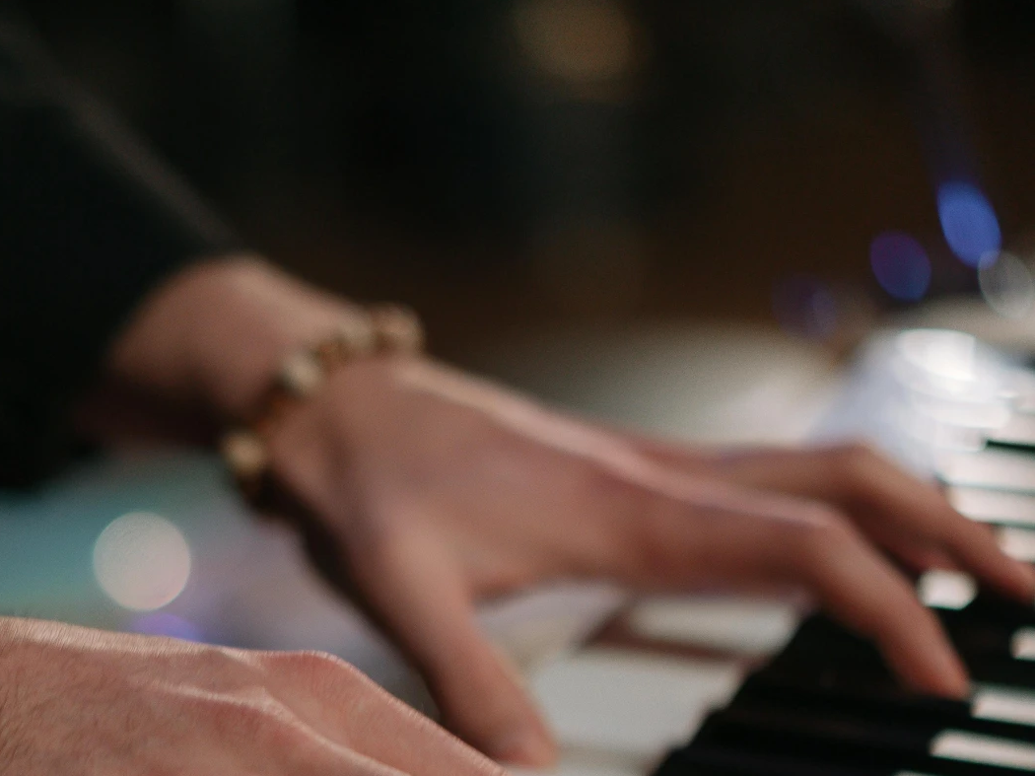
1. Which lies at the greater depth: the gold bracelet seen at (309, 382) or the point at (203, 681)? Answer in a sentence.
Of the pair the gold bracelet seen at (309, 382) and the point at (203, 681), the one farther out is the gold bracelet seen at (309, 382).
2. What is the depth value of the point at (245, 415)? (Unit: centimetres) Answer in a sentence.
The distance between the lens and the point at (245, 415) is 82.8 cm.
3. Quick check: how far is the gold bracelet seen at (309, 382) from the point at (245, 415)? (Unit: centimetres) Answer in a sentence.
The estimated distance from the point at (245, 415) to the gold bracelet seen at (309, 382) is 2.3 cm.
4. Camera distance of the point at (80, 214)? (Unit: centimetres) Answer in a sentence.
Looking through the camera, the point at (80, 214) is about 86.5 cm away.
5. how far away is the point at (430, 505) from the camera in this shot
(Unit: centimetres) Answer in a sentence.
The distance between the camera and the point at (430, 505) comes out to 77.9 cm.
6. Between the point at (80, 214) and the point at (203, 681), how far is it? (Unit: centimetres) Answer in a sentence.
The distance of the point at (203, 681) from the point at (80, 214) is about 32.1 cm.
